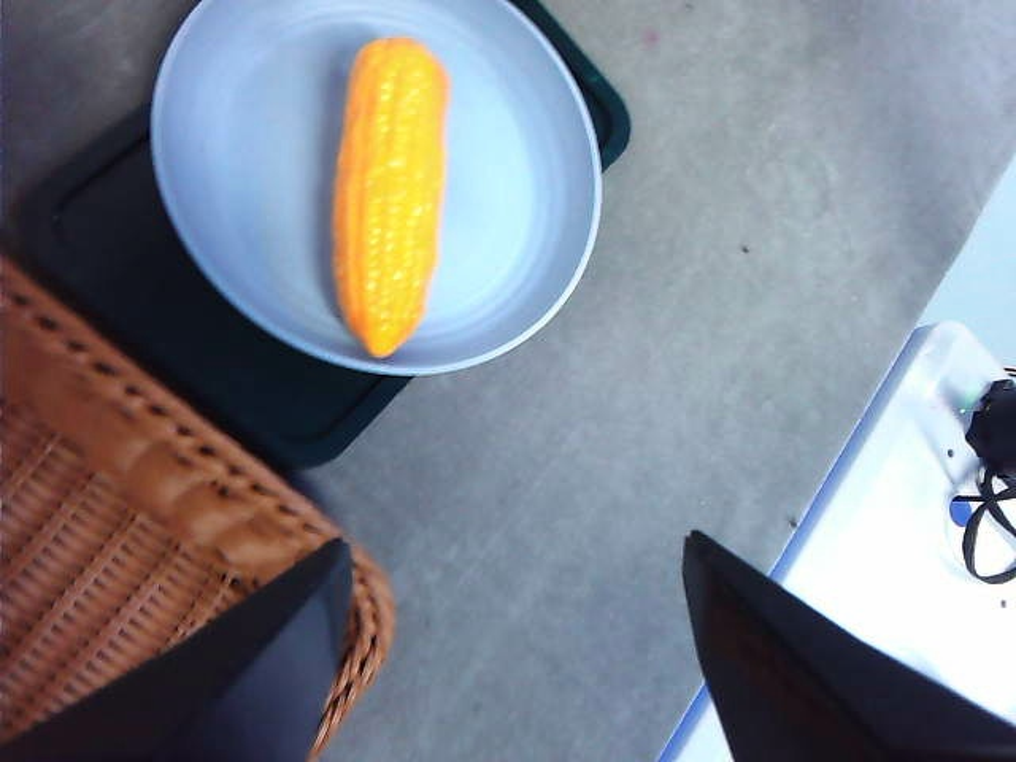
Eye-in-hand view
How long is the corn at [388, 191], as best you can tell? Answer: Approximately 14.4 cm.
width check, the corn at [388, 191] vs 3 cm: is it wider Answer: Yes.
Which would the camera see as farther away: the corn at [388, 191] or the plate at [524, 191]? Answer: The plate.
